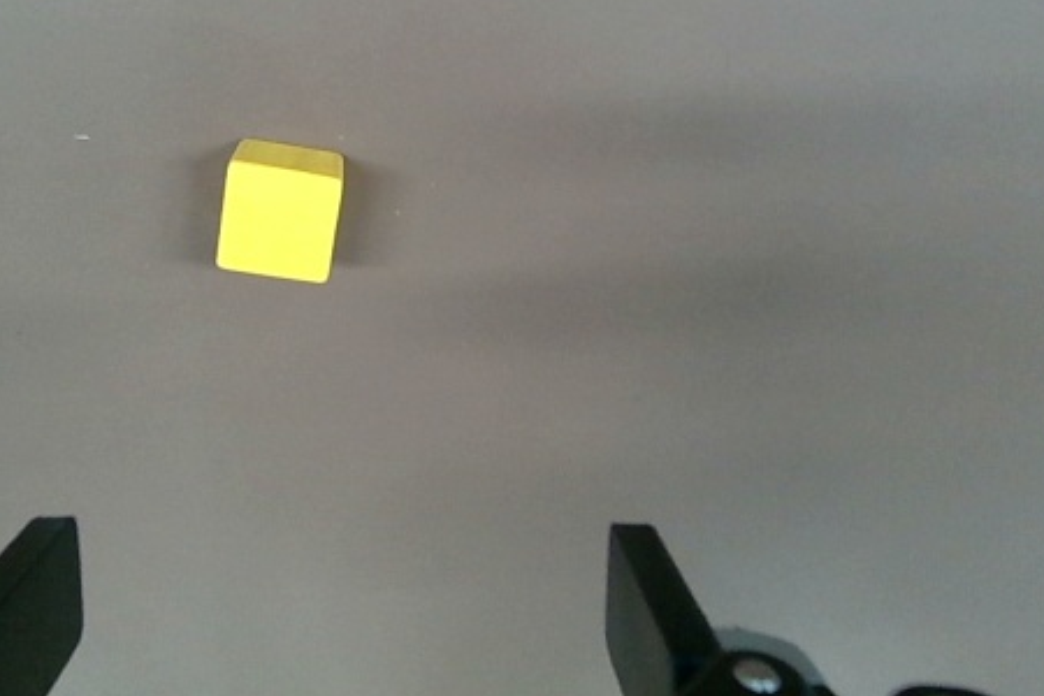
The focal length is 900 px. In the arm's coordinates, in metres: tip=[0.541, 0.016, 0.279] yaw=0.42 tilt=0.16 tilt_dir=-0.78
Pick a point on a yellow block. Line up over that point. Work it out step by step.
Yellow block: pixel (284, 212)
Spot straight below the gripper: (348, 189)
Gap right in the picture ~ -0.027 m
Gap up in the picture ~ 0.002 m
Picture right, in the arm's axes = (cos(yaw), sin(yaw)) = (cos(0.42), sin(0.42)) = (0.913, 0.408)
Picture up, in the arm's axes = (-sin(yaw), cos(yaw)) = (-0.408, 0.913)
Move = gap right * picture right + gap up * picture up = -0.027 * (0.913, 0.408) + 0.002 * (-0.408, 0.913) = (-0.025, -0.009) m
New position = tip + move = (0.541, 0.016) + (-0.025, -0.009) = (0.516, 0.007) m
Length of the move = sqrt((-0.025)**2 + (-0.009)**2) = 0.027 m
Lined up to begin with (within 0.02 m)? 0.027 >= 0.02, so no
